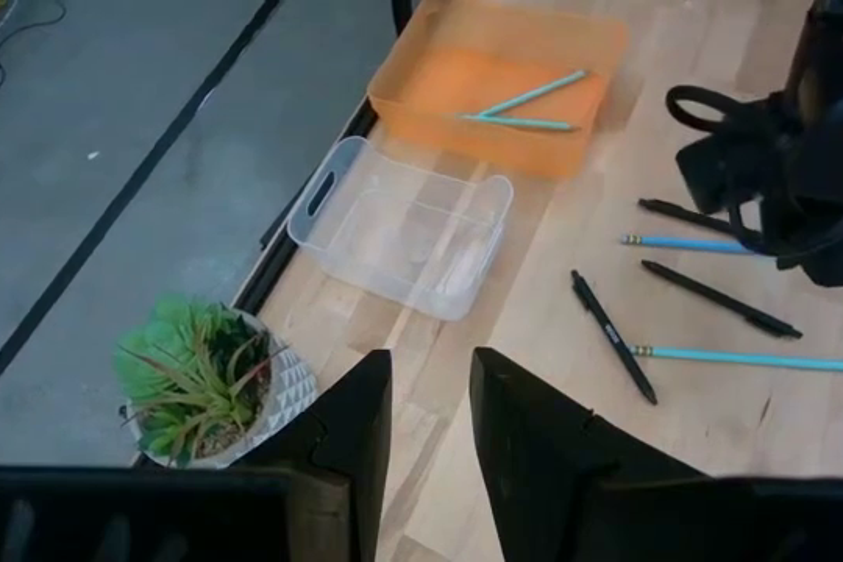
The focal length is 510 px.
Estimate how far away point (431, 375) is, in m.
0.49
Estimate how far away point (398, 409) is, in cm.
48.5
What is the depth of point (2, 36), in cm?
244.1
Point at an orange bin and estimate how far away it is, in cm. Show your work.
Pixel: (478, 52)
Edge pixels: (393, 48), (600, 104)
Size in pixels = √((600 − 393)² + (104 − 48)²) = 214 px
Actual size ≈ 26.0 cm
Distance = focal length × actual size ÷ size in pixels = 510 × 26.0 ÷ 214 = 62.0 cm
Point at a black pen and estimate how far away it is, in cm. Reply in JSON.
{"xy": [583, 289], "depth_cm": 49.8}
